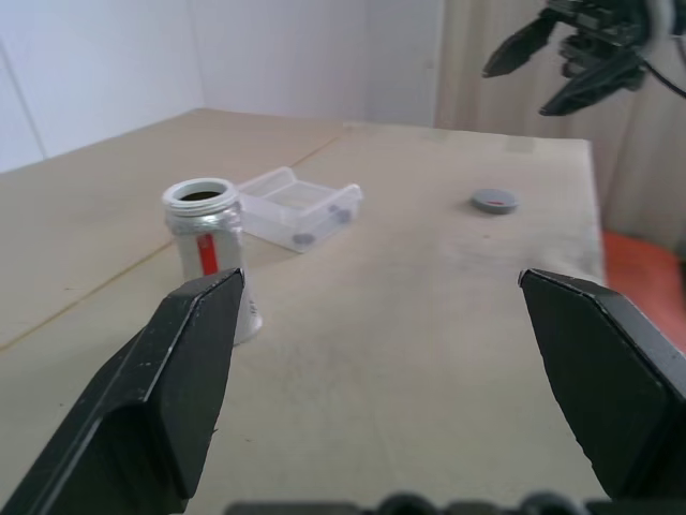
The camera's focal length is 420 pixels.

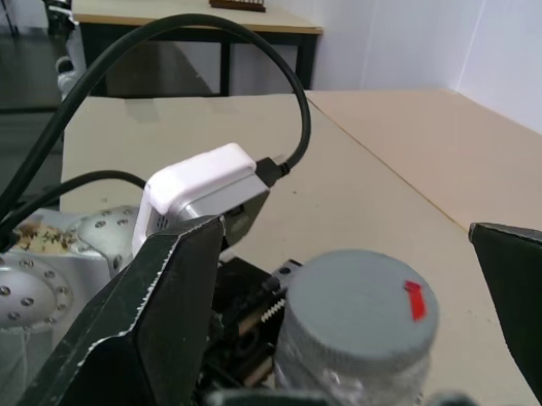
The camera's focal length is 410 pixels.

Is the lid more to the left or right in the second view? Right
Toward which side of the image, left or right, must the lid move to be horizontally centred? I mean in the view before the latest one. Right
